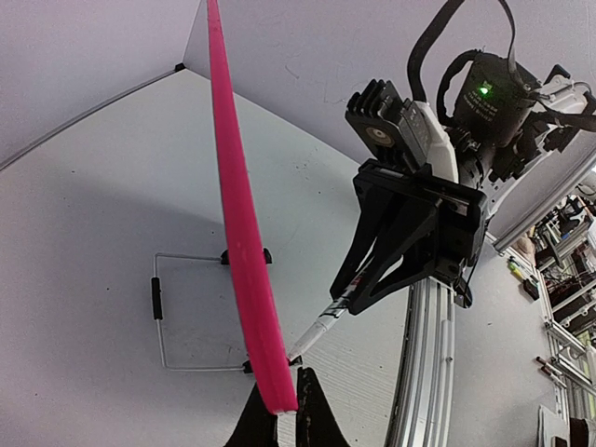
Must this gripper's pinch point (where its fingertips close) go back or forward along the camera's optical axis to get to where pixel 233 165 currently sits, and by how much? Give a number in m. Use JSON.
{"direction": "back", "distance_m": 0.027}

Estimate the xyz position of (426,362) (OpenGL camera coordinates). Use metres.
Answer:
(0.223, -0.238, -0.452)

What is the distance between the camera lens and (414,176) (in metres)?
0.210

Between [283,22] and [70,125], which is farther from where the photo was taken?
[283,22]

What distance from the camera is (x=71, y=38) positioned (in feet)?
1.298

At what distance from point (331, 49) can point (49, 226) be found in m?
0.665

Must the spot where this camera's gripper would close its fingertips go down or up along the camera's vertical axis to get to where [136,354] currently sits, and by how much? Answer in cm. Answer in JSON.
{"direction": "down", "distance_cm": 10.5}

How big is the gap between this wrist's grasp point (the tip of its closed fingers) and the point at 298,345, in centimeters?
9.2

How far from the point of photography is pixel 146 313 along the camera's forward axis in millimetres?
349

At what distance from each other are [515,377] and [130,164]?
874 millimetres

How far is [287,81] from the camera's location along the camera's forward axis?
747 millimetres

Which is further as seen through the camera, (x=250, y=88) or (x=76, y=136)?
(x=250, y=88)

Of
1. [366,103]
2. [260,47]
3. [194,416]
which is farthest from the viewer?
[260,47]

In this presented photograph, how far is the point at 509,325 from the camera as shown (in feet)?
1.990

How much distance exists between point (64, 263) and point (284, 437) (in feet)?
1.145

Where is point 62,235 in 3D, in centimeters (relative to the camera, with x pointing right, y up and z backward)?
(-31.1, -2.4, -35.7)

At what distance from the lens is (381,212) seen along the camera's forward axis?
0.206 meters

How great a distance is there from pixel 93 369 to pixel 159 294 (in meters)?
0.127

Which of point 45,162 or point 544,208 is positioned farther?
point 544,208

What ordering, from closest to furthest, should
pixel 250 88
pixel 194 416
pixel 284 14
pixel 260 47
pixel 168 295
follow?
pixel 194 416 → pixel 168 295 → pixel 284 14 → pixel 260 47 → pixel 250 88

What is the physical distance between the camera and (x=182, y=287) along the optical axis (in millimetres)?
392

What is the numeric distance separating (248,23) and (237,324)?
0.691 m

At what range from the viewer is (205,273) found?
41.9 centimetres

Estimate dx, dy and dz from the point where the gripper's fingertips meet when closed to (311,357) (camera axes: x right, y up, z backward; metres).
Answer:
(0.028, -0.136, -0.306)

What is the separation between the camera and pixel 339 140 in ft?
2.599

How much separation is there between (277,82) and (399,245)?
0.682m

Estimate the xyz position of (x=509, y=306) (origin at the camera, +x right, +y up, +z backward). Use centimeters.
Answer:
(56.1, -22.7, -65.5)
